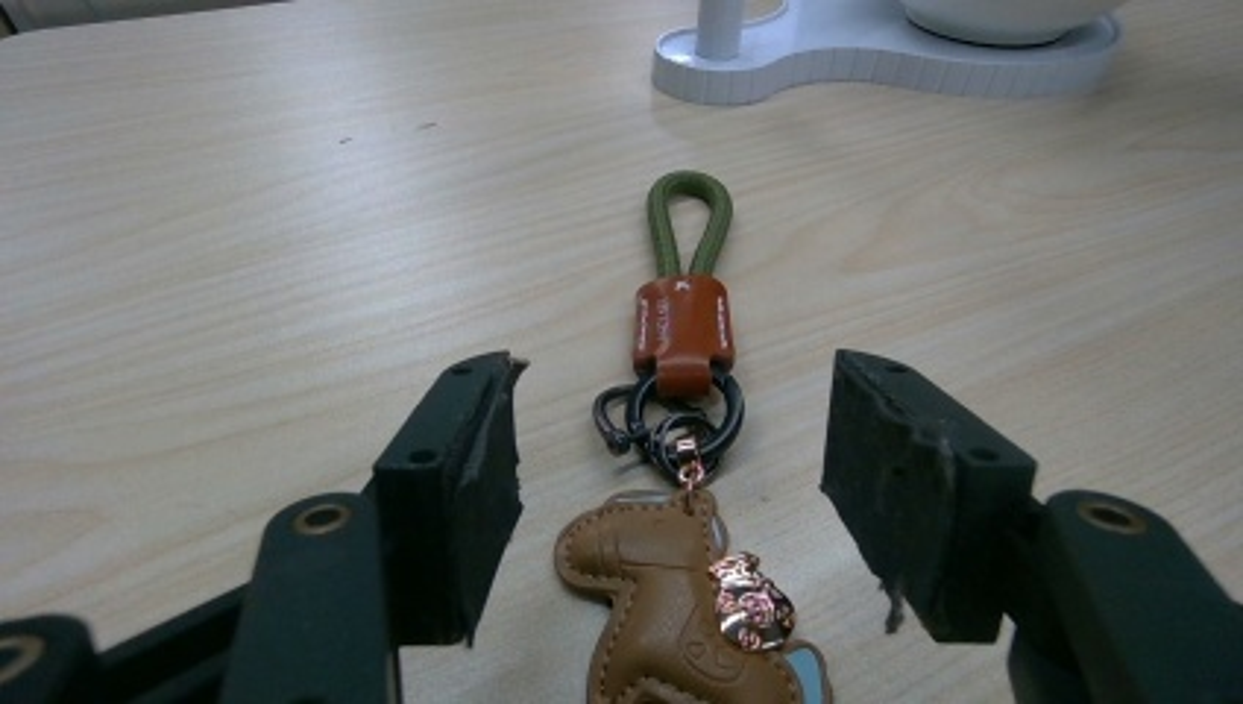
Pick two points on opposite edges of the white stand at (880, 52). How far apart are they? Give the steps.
True size ≈ 22.2 cm
Endpoints: (655, 52), (1112, 52)
Size in pixels = 1112 - 655 = 457 px
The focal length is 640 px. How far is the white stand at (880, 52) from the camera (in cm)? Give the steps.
Depth = focal length × true size / size in pixels = 640 × 22.2 / 457 = 31.1 cm
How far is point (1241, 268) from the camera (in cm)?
20.8
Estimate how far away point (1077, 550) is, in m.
0.06
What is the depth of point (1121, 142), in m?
0.27
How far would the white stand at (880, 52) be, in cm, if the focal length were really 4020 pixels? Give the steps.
Depth = focal length × true size / size in pixels = 4020 × 22.2 / 457 = 195.3 cm
